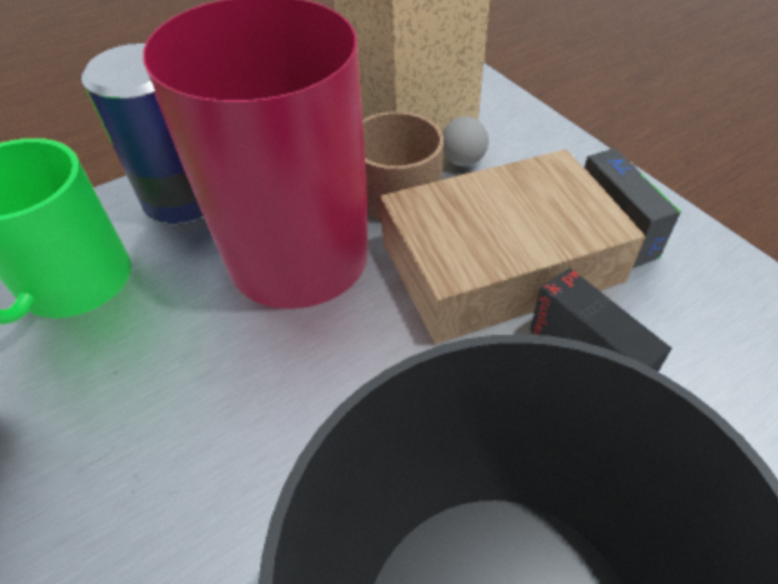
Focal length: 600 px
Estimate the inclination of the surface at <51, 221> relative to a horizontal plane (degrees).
90 degrees
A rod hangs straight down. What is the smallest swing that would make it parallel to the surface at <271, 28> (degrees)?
0 degrees
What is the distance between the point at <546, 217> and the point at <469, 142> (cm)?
12.3 cm
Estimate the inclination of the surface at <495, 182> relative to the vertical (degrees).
90 degrees
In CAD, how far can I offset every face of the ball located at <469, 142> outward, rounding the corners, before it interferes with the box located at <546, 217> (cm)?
5.2 cm
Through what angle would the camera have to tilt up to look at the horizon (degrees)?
49 degrees
